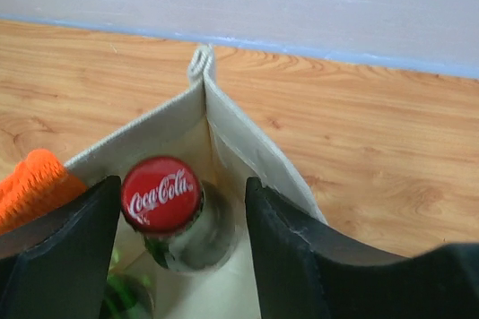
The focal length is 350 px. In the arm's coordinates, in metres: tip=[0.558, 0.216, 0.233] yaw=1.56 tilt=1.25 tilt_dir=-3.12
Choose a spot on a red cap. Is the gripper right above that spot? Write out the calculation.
Red cap: at (161, 192)
Spot straight below the gripper: (182, 185)
Error right in the image ≈ -0.004 m
Error up in the image ≈ -0.011 m
Image right, in the arm's axes = (cos(yaw), sin(yaw)) = (cos(1.56), sin(1.56)) = (0.011, 1.000)
Image up, in the arm's axes = (-sin(yaw), cos(yaw)) = (-1.000, 0.011)
Move = error right × image right + error up × image up = -0.004 × (0.011, 1.000) + (-0.011) × (-1.000, 0.011) = (0.011, -0.004) m
Target = tip + move = (0.558, 0.216) + (0.011, -0.004) = (0.569, 0.212) m
Distance to move = √(0.011² + (-0.004)²) = 0.012 m
Lined up (within 0.02 m)? 0.012 < 0.02, so yes
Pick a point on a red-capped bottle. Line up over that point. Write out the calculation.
Red-capped bottle: at (180, 213)
Spot straight below the gripper: (182, 185)
Error right in the image ≈ 0.003 m
Error up in the image ≈ -0.018 m
Image right, in the arm's axes = (cos(yaw), sin(yaw)) = (cos(1.56), sin(1.56)) = (0.011, 1.000)
Image up, in the arm's axes = (-sin(yaw), cos(yaw)) = (-1.000, 0.011)
Move = error right × image right + error up × image up = 0.003 × (0.011, 1.000) + (-0.018) × (-1.000, 0.011) = (0.018, 0.003) m
Target = tip + move = (0.558, 0.216) + (0.018, 0.003) = (0.576, 0.219) m
Distance to move = √(0.018² + 0.003²) = 0.018 m
Already lined up (within 0.02 m)? 0.018 < 0.02, so yes
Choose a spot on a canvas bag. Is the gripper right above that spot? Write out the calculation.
Canvas bag: at (206, 313)
Spot straight below the gripper: (182, 185)
Error right in the image ≈ 0.001 m
Error up in the image ≈ -0.067 m
Image right, in the arm's axes = (cos(yaw), sin(yaw)) = (cos(1.56), sin(1.56)) = (0.011, 1.000)
Image up, in the arm's axes = (-sin(yaw), cos(yaw)) = (-1.000, 0.011)
Move = error right × image right + error up × image up = 0.001 × (0.011, 1.000) + (-0.067) × (-1.000, 0.011) = (0.067, 0.000) m
Target = tip + move = (0.558, 0.216) + (0.067, 0.000) = (0.625, 0.216) m
Distance to move = √(0.067² + 0.000²) = 0.067 m
Lined up (within 0.02 m)? 0.067 ≥ 0.02, so no
